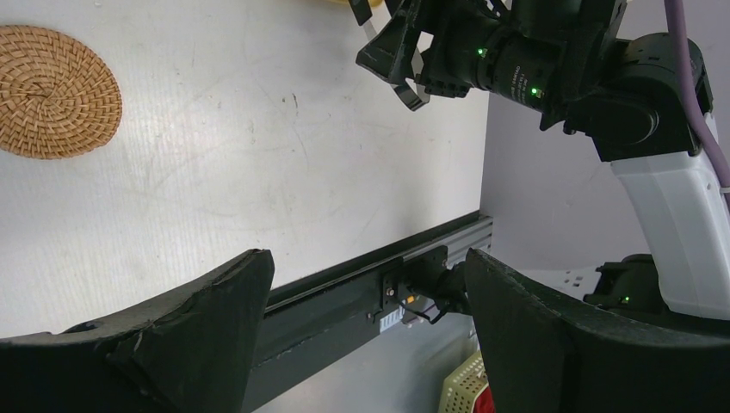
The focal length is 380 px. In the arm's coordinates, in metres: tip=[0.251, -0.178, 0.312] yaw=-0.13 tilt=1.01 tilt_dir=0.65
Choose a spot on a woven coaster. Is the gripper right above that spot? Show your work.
Woven coaster: pixel (59, 89)
Spot straight below the gripper: (132, 180)
Error right in the image ≈ -0.042 m
Error up in the image ≈ 0.076 m
Image right, in the arm's axes = (cos(yaw), sin(yaw)) = (cos(-0.13), sin(-0.13)) = (0.992, -0.130)
Image up, in the arm's axes = (-sin(yaw), cos(yaw)) = (0.130, 0.992)
Move = error right · image right + error up · image up = -0.042 · (0.992, -0.130) + 0.076 · (0.130, 0.992) = (-0.032, 0.081) m
Goal = tip + move = (0.251, -0.178) + (-0.032, 0.081) = (0.219, -0.097) m
Length of the move = √((-0.032)² + 0.081²) = 0.087 m
Lined up (within 0.02 m)? 0.087 ≥ 0.02, so no
